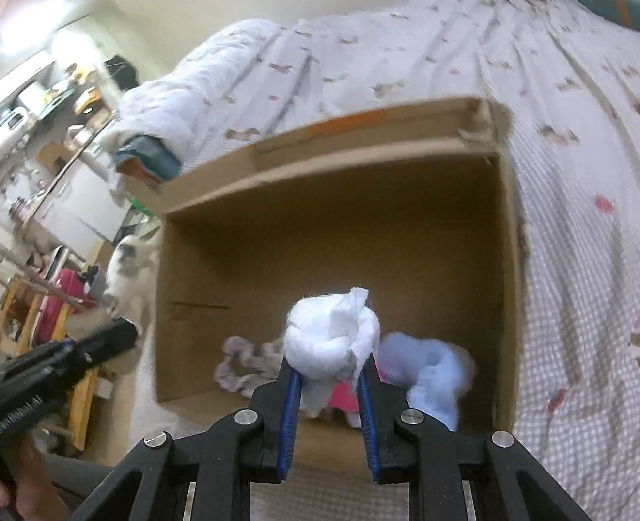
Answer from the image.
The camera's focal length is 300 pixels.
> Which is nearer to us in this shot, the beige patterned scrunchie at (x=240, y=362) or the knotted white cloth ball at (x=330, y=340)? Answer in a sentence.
Between the beige patterned scrunchie at (x=240, y=362) and the knotted white cloth ball at (x=330, y=340), the one more in the foreground is the knotted white cloth ball.
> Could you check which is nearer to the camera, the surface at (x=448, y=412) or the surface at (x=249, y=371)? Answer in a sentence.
When the surface at (x=448, y=412) and the surface at (x=249, y=371) are compared by distance to the camera, the closer is the surface at (x=448, y=412).
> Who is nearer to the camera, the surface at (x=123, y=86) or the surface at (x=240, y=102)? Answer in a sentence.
In the comparison between the surface at (x=123, y=86) and the surface at (x=240, y=102), the closer to the camera is the surface at (x=240, y=102).
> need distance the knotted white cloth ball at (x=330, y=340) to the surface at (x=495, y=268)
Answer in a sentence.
The surface at (x=495, y=268) lies at a distance from the knotted white cloth ball at (x=330, y=340) of about 16.0 centimetres.
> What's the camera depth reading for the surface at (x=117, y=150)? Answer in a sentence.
By my estimate, the surface at (x=117, y=150) is 48.9 centimetres from the camera.
